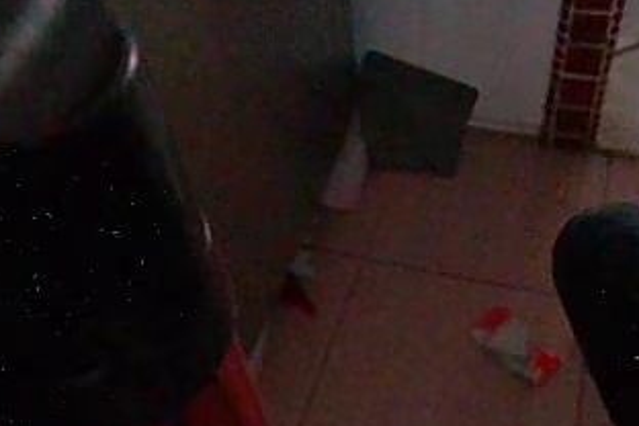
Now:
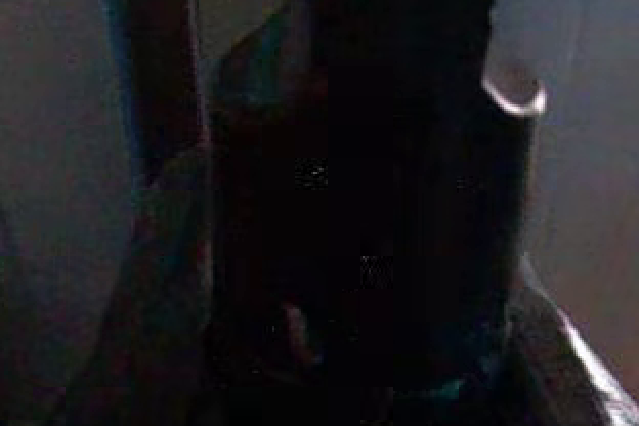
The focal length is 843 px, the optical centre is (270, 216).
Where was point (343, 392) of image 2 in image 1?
moved
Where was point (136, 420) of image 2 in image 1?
on the gripper
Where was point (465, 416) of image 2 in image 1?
on the gripper
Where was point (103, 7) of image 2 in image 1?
out of view
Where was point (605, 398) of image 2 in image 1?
on the gripper
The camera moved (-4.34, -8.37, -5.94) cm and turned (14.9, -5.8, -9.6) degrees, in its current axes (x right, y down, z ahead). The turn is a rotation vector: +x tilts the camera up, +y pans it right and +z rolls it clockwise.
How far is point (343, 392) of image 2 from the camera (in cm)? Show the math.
Match in image 1: it moved, so can't triangulate
Depth ~ 6.1 cm
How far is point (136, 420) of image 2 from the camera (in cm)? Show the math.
Match in image 1: it moves with the camera, so can't triangulate
Depth ~ 5.9 cm
